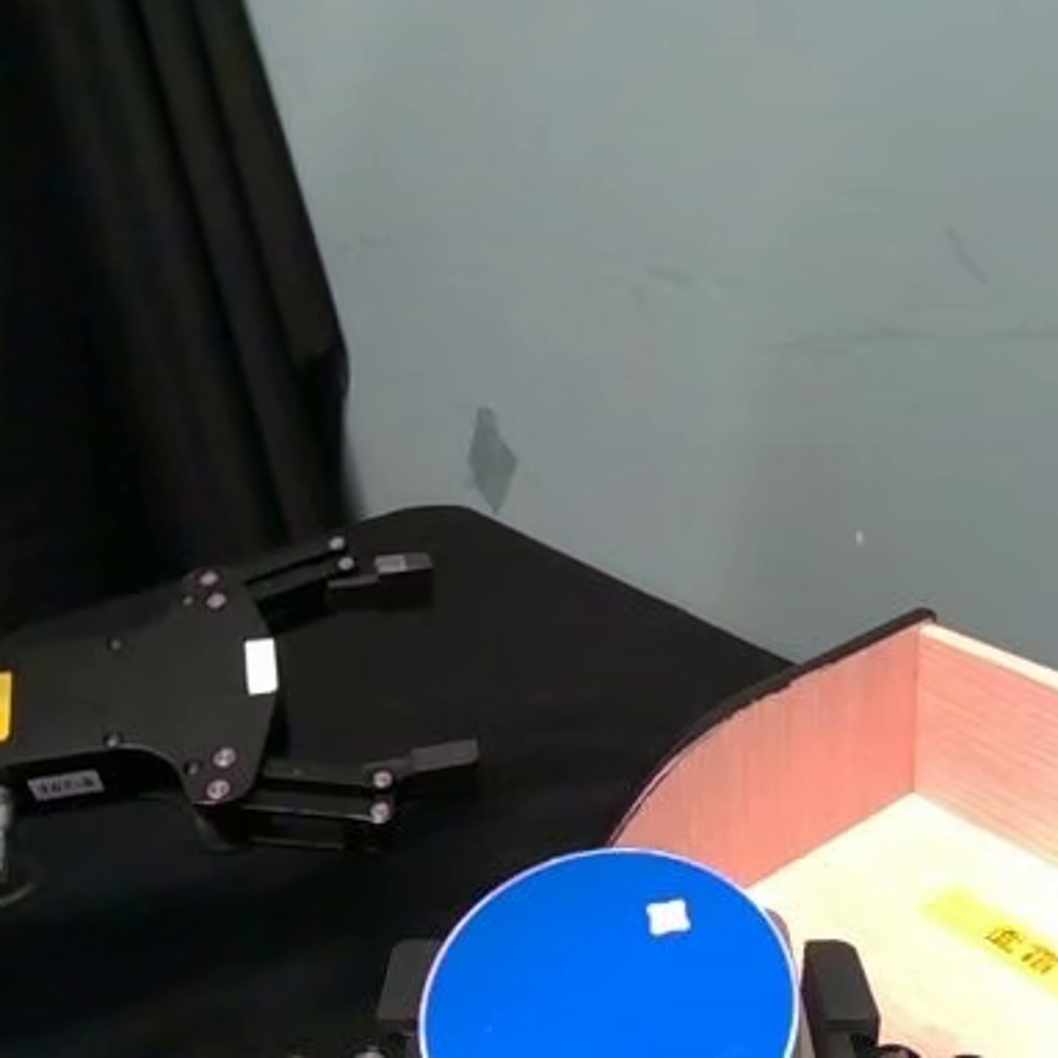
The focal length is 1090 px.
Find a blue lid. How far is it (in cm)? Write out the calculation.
Position in the image: (609, 1009)
Edge pixels: (424, 1015), (796, 1015)
Size in the image = 796 - 424 = 372 px
Actual size: about 4.6 cm
Depth = focal length * actual size / size in the image = 1090 * 4.6 / 372 = 13.5 cm
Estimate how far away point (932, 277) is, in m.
0.41
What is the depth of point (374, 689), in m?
0.58
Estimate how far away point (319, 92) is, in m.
0.79
